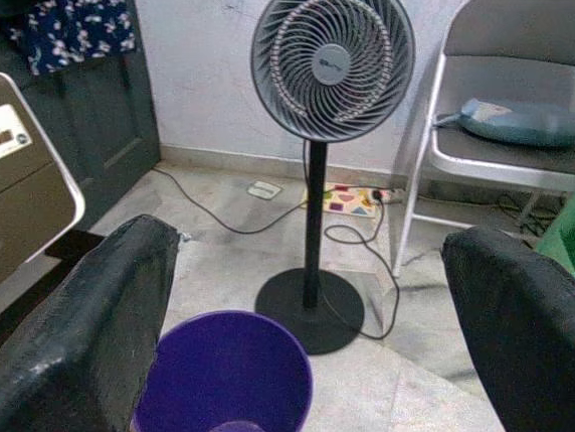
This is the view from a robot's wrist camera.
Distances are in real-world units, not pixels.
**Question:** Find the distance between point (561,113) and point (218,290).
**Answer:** 38.2 inches

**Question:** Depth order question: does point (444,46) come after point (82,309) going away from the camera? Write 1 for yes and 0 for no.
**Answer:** 1

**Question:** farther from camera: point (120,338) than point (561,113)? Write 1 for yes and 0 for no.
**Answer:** 0

